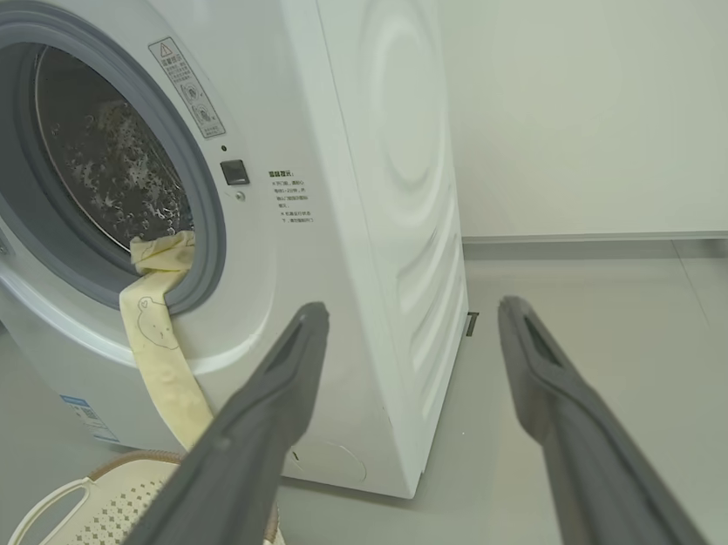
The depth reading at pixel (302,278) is 16.3 inches.
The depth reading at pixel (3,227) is 22.8 inches.
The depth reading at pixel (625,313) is 32.2 inches.
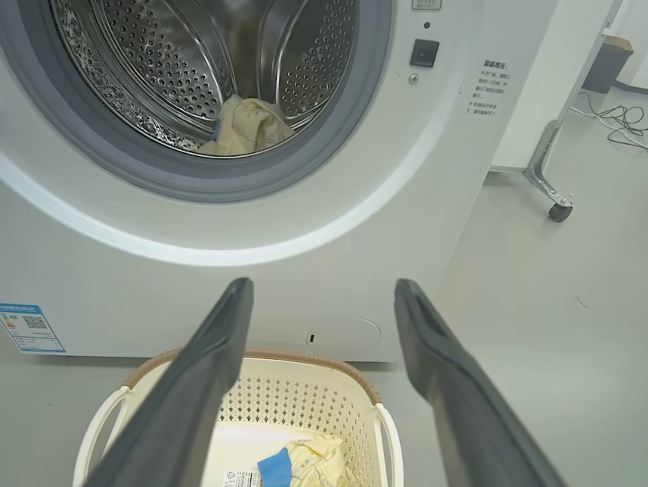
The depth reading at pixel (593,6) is 36.3 inches.
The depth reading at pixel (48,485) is 17.0 inches.
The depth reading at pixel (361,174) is 15.8 inches.
